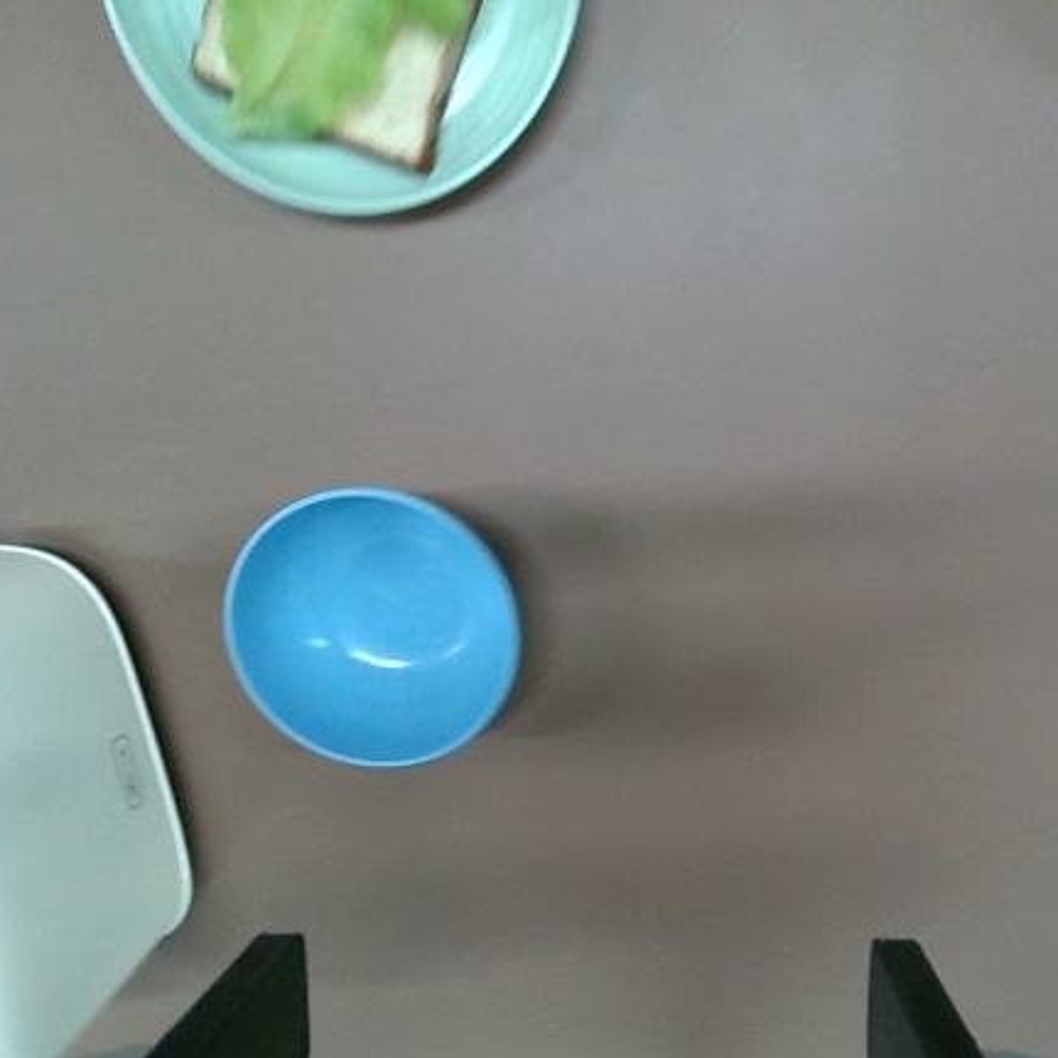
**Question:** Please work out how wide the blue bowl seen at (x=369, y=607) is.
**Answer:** Maybe 136 mm.

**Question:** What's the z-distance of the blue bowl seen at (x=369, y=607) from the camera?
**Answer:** Estimated at 477 mm.

